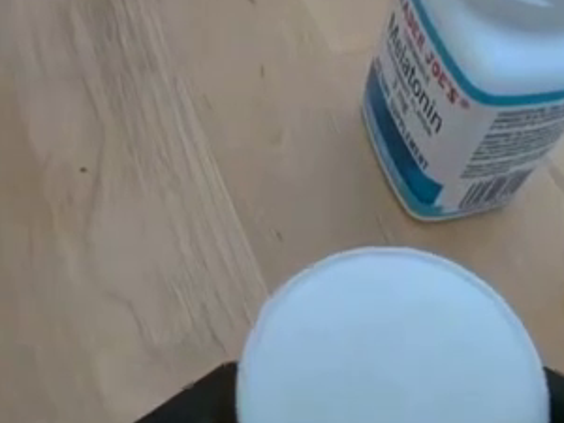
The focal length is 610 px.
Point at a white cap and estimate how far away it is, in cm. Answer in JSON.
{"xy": [393, 399], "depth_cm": 8.2}
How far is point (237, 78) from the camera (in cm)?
18.6
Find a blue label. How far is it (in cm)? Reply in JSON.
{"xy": [446, 111], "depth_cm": 13.4}
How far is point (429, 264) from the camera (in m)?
0.090
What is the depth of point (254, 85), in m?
0.186
